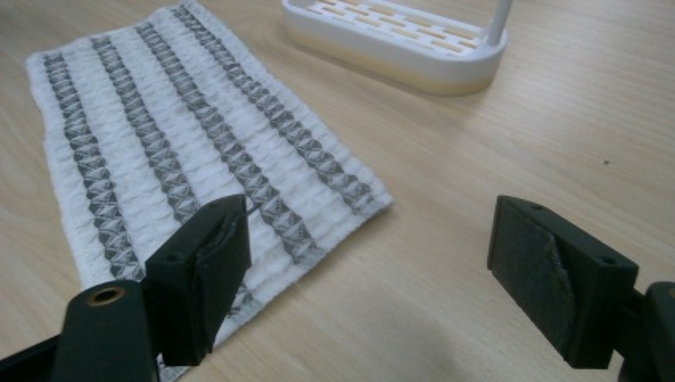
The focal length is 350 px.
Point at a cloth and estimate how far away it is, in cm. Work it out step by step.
Position in the image: (179, 131)
Opposite edges: (71, 244), (272, 78)
Size in the image = √((272 − 71)² + (244 − 78)²) = 261 px
Physical size ≈ 15.3 cm
Depth = focal length × physical size / size in the image = 350 × 15.3 / 261 = 20.5 cm
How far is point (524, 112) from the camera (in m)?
0.207
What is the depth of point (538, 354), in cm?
12.8
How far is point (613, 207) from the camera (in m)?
0.164
